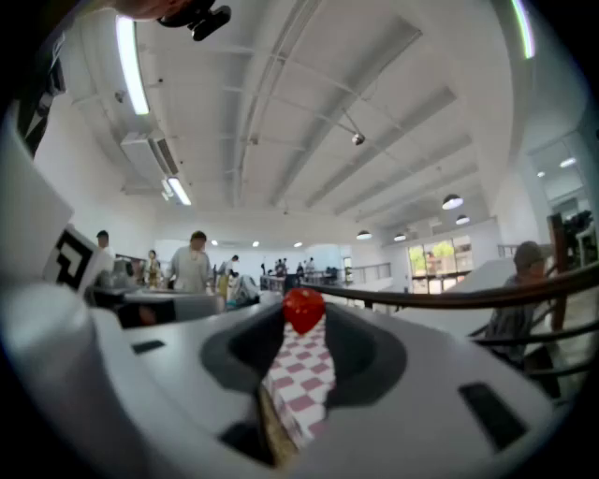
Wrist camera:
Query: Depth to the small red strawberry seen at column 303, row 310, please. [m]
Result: Looking through the camera, the small red strawberry seen at column 303, row 310 is about 0.098 m away.
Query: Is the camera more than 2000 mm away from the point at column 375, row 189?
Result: Yep.
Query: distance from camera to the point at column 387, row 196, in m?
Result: The camera is separated from the point at column 387, row 196 by 4.741 m.
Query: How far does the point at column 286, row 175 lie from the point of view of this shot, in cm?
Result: The distance from the camera to the point at column 286, row 175 is 383.4 cm.
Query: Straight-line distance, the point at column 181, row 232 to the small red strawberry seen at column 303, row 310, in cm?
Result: The Euclidean distance from the point at column 181, row 232 to the small red strawberry seen at column 303, row 310 measures 560.0 cm.
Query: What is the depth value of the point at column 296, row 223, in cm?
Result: The range from the camera to the point at column 296, row 223 is 535.9 cm.
